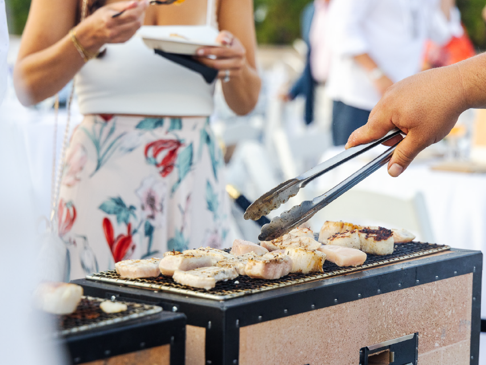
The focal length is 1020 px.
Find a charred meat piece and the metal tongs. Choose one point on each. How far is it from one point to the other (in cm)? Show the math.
Charred meat piece: at (204, 276), depth ≈ 120.4 cm
Metal tongs: at (318, 201), depth ≈ 125.2 cm
Gap across the image ≈ 16.6 cm
Depth gap = 125.2 - 120.4 = 4.8 cm
Distance = √(gap across the image² + depth gap²) = √(16.6² + 4.8²) = 17.3 cm
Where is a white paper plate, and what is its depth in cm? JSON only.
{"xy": [176, 44], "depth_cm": 170.9}
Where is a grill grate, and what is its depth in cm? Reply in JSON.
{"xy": [262, 283], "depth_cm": 123.4}
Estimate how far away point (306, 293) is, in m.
1.205
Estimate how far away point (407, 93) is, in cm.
128.5
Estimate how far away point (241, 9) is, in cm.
199.5
